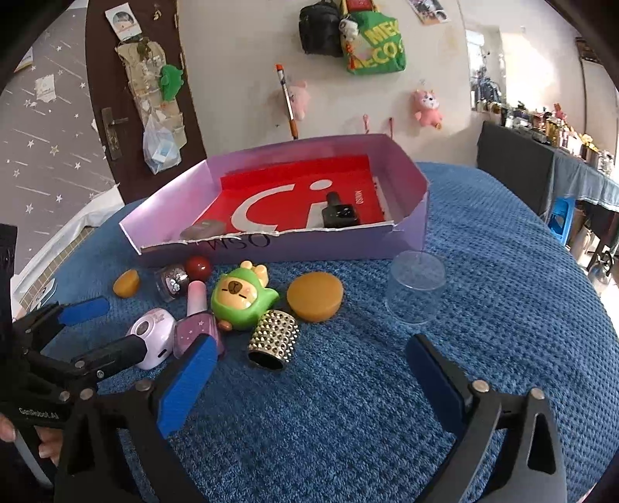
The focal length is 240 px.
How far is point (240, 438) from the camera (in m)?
0.104
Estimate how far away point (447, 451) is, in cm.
7.9
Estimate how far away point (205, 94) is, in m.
1.097
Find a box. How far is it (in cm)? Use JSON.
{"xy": [410, 186], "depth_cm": 20.3}
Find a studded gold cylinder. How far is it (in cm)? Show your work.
Position in the image: (275, 341)
Endpoints: (253, 332), (294, 346)
Apparent size = √((294 - 253)² + (346 - 332)²) = 43 px
Actual size ≈ 2.5 cm
Depth = focal length · actual size / apparent size = 240 · 2.5 / 43 = 14.0 cm
